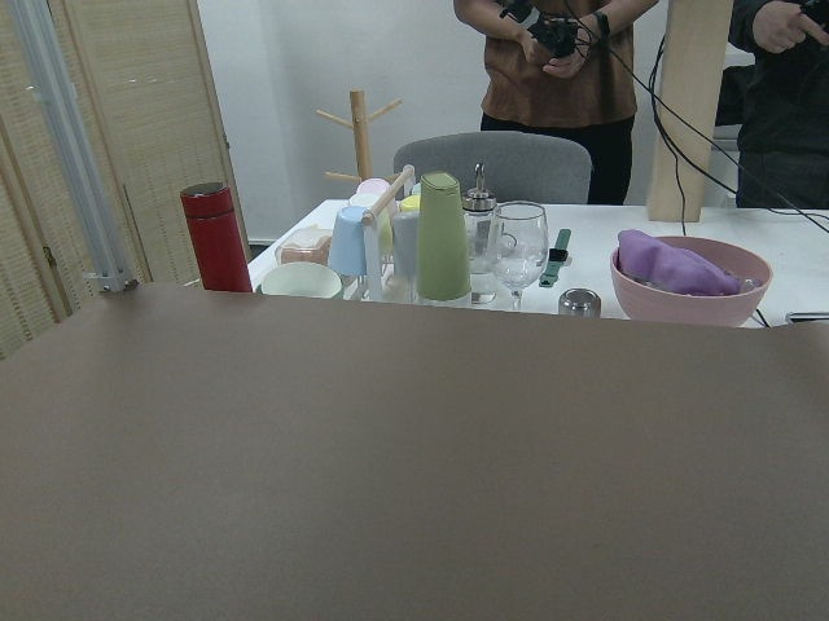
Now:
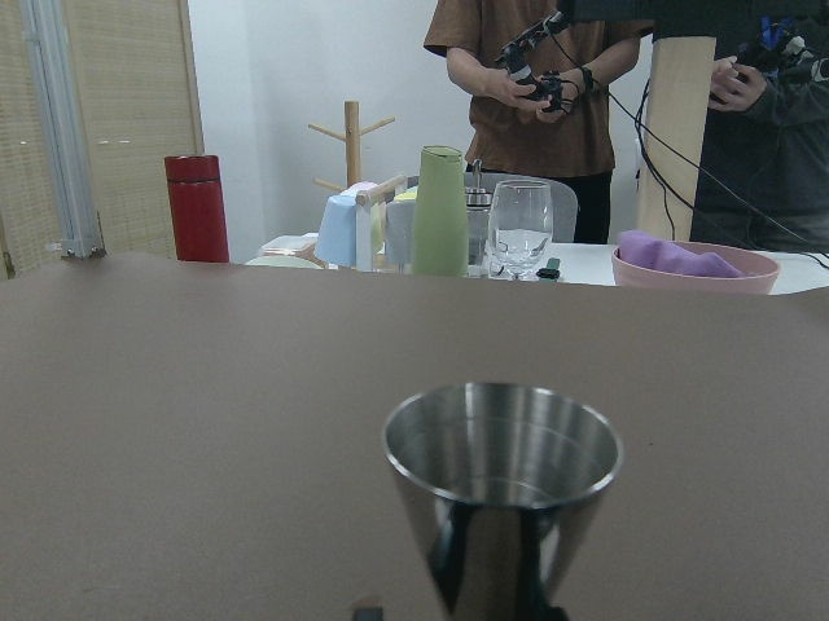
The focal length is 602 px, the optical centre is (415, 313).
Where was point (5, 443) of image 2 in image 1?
[84, 546]
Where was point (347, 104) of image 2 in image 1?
[353, 93]
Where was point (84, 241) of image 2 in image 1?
[117, 276]
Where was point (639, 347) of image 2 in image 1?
[610, 410]
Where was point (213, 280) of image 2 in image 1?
[237, 317]
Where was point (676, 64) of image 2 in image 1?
[691, 23]
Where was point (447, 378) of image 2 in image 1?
[437, 458]
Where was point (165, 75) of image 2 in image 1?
[172, 34]
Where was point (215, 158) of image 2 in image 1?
[228, 191]
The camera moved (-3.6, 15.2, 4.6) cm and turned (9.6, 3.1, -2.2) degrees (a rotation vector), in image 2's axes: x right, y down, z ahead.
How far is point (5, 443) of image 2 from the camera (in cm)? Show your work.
Match in image 1: (84, 546)
Lens distortion: small
Corrected for the turn = (84, 546) rotated by (-9.6, -3.1, 2.2) degrees = (-3, 666)
Disparity in y = 666 - 443 = 223 px
Pixels from centre = 666 - 313 = 353 px
Depth = (focal length * move down - pixels from centre * move ahead) / disparity = (602 * 15.2 - 353 * 4.6) / 223 = (9150.4 - 1623.8) / 223 = 7526.6 / 223 = 33.8 cm
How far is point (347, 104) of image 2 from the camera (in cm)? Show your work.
Match in image 1: (353, 93)
Lens distortion: small
Corrected for the turn = (353, 93) rotated by (-9.6, -3.1, 2.2) degrees = (330, 198)
Disparity in y = 198 - 104 = 94 px
Pixels from centre = 198 - 313 = -115 px
Depth = (focal length * move down - pixels from centre * move ahead) / disparity = (602 * 15.2 - (-115) * 4.6) / 94 = (9150.4 - (-529)) / 94 = 9679.4 / 94 = 103.0 cm
